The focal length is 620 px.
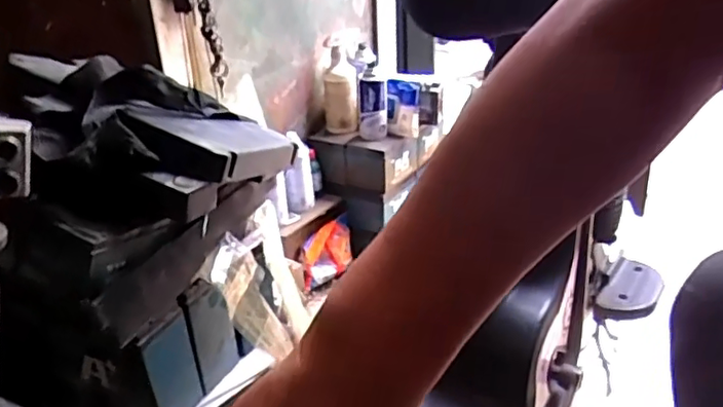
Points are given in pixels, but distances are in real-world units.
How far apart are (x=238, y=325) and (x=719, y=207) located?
1330mm

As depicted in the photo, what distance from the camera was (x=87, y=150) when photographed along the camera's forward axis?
0.643 meters

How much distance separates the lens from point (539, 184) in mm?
298

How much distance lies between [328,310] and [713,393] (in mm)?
376

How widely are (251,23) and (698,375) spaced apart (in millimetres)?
928

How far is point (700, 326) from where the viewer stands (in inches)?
19.81

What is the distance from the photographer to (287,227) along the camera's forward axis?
4.166 feet

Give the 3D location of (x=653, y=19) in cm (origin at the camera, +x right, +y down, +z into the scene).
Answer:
(12.7, -8.0, 26.9)

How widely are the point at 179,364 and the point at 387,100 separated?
78.4cm

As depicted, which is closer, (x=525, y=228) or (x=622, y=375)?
(x=525, y=228)

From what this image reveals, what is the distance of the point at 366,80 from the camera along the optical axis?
1324mm

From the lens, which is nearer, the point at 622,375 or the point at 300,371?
the point at 300,371

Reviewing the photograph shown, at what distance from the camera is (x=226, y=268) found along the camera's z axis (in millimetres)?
799

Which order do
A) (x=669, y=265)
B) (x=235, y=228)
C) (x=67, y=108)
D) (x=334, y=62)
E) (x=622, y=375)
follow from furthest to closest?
(x=669, y=265)
(x=334, y=62)
(x=622, y=375)
(x=235, y=228)
(x=67, y=108)

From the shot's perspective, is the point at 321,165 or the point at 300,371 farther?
the point at 321,165

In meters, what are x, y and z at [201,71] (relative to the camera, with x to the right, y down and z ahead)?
(-0.267, -0.221, 1.038)

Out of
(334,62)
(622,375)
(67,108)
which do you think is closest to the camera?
(67,108)

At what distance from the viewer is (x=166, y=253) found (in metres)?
0.737

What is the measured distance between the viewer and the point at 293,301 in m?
0.955

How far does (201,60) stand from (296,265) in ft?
1.431

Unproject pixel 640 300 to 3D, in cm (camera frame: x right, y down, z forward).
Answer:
(39.8, 13.8, 88.4)

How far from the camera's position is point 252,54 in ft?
3.866

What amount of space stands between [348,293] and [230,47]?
895mm
